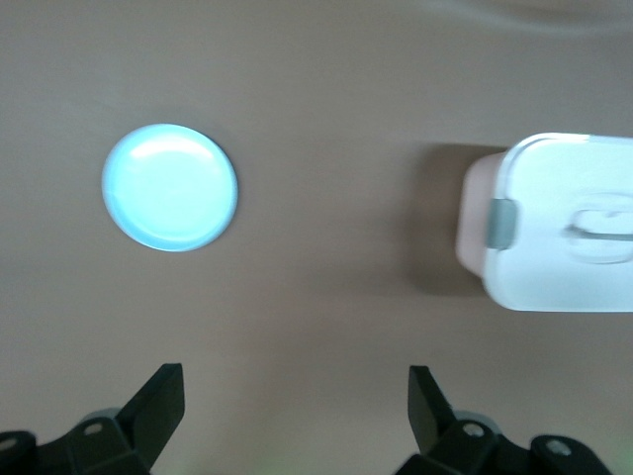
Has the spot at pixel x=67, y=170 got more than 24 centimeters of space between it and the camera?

yes

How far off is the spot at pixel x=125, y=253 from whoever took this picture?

59 centimeters

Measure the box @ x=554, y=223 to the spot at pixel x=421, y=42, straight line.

33 centimeters

